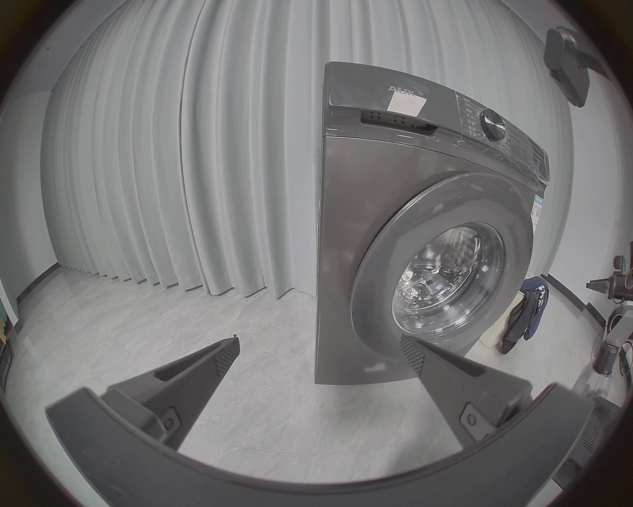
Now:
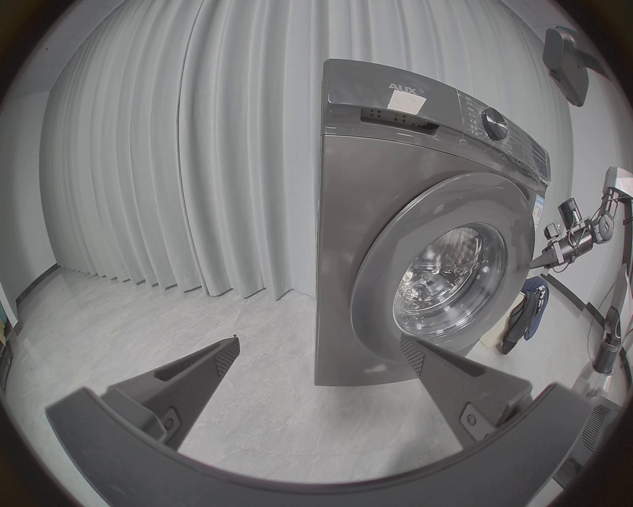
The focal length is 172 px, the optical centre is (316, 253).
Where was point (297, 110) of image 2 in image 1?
[298, 110]
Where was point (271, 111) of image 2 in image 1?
[273, 111]
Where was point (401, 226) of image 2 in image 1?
[400, 225]
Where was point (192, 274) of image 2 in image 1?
[193, 273]
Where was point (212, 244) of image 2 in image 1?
[214, 243]
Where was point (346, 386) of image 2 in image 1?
[346, 385]
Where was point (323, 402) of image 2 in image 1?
[323, 400]
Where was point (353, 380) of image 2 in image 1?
[353, 378]
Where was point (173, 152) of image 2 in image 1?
[175, 152]
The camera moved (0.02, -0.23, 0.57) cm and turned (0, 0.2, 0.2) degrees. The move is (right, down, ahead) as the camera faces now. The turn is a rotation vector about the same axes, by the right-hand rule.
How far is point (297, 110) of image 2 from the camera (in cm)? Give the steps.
In image 1: (298, 110)
Lens distortion: too large to triangulate
Depth ~ 57.4 cm
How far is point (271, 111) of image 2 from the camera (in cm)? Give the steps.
In image 1: (273, 111)
Lens distortion: too large to triangulate
Depth ~ 56.9 cm
